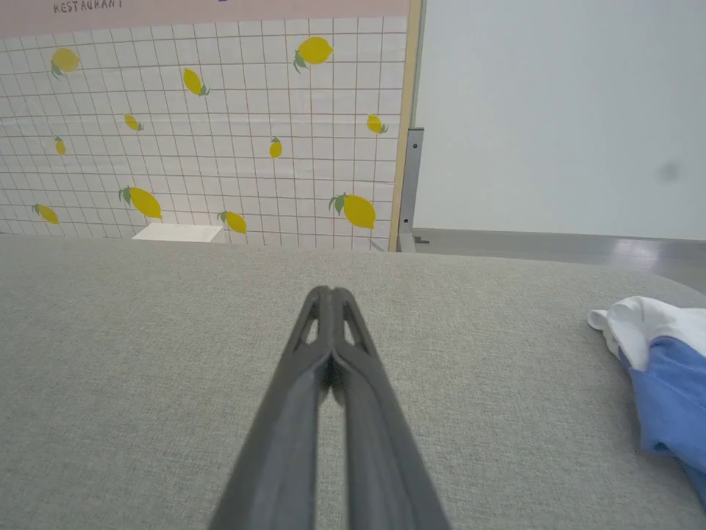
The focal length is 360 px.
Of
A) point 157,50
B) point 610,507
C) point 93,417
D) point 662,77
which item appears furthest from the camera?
point 662,77

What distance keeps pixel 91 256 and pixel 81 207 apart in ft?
2.53

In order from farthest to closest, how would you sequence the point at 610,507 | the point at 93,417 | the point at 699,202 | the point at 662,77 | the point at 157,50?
the point at 699,202
the point at 662,77
the point at 157,50
the point at 93,417
the point at 610,507

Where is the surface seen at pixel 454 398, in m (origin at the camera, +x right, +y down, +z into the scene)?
(0.065, 0.087, 0.241)

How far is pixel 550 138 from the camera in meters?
0.97

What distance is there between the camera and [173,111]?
0.82m

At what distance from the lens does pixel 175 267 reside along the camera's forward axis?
38.0cm

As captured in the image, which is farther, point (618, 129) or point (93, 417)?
point (618, 129)

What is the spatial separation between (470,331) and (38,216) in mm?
1291

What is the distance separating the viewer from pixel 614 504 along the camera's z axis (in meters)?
0.19

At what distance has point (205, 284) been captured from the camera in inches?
13.83

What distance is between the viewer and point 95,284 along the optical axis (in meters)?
0.35

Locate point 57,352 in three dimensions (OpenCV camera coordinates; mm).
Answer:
(-232, 70, 260)

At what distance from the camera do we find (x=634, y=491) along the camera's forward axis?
19.4 centimetres

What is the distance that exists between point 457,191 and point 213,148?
675 mm

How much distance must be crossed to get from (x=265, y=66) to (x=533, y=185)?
76.4 cm

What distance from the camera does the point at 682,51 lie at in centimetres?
85.0

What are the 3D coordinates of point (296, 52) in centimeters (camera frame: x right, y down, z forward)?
(-11.9, -44.6, 74.6)

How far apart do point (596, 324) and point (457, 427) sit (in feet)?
0.55

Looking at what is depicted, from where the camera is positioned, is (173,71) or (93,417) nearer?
(93,417)

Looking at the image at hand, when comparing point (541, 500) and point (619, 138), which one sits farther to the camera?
point (619, 138)

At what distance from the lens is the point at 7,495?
0.17 m

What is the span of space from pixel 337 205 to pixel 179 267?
22.86 inches
